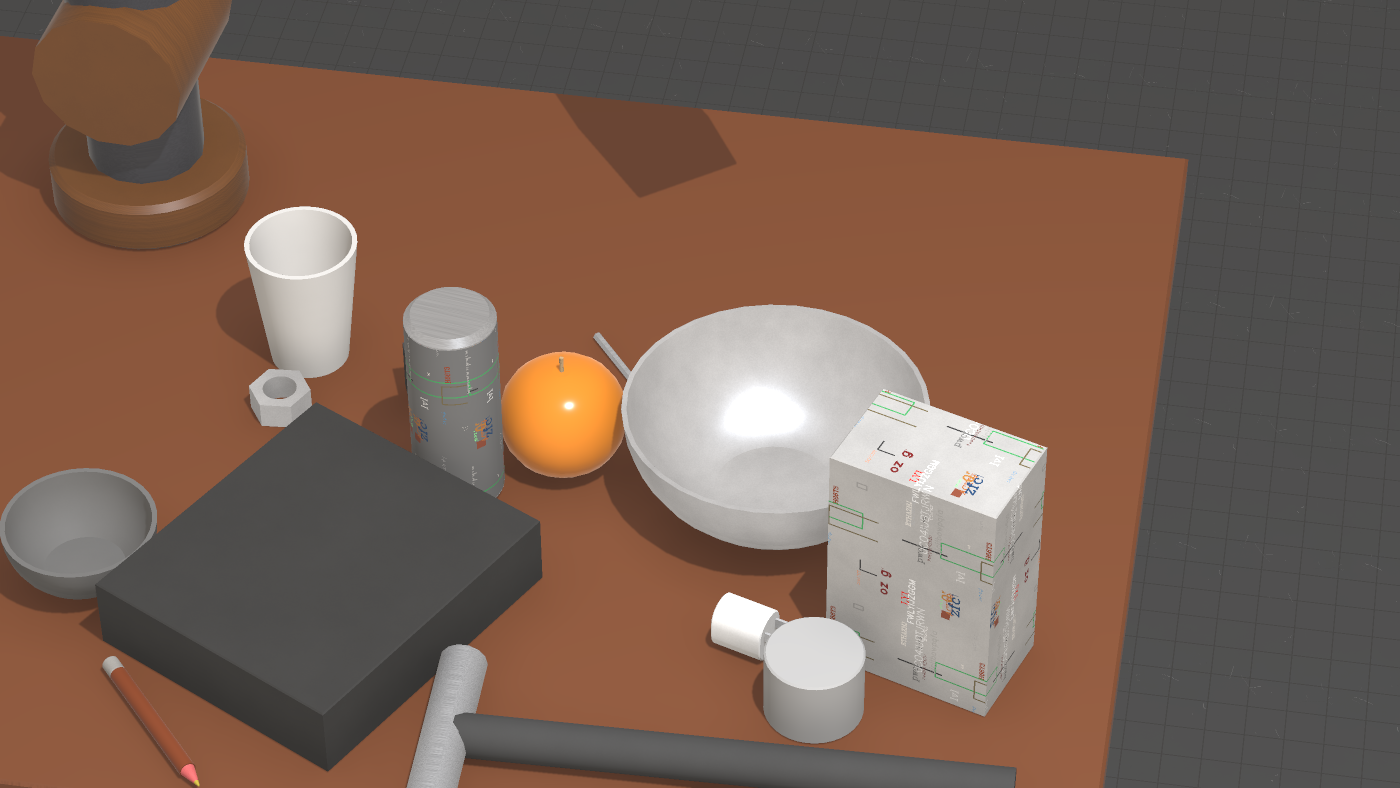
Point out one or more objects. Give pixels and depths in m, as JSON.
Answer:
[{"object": "pen", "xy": [150, 719], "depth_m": 2.313}, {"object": "cylinder", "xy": [814, 680], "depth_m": 2.285}]

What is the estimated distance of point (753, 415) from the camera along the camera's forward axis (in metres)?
2.489

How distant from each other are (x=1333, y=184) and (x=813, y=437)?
141.4 centimetres

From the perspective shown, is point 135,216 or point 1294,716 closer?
point 135,216

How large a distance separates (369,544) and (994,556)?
0.362 m

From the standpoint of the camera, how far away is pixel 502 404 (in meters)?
2.446

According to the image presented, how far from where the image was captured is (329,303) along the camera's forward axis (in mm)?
2491

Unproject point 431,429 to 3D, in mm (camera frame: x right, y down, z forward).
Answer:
(-153, 20, 2402)

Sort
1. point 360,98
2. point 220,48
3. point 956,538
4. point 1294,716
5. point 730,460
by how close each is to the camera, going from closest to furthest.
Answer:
point 956,538 → point 730,460 → point 360,98 → point 1294,716 → point 220,48

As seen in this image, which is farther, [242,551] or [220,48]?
[220,48]

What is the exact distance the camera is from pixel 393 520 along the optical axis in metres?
2.376

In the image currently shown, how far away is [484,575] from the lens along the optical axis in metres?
2.349

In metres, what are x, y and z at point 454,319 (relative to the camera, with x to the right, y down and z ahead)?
(-0.138, -0.042, 2.369)

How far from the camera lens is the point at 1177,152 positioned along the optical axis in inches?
150.48

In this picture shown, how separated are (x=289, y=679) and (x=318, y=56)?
171.9cm

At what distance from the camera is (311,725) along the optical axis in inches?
89.72

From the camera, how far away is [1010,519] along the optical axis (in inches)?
88.38

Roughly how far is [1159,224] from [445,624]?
573 millimetres
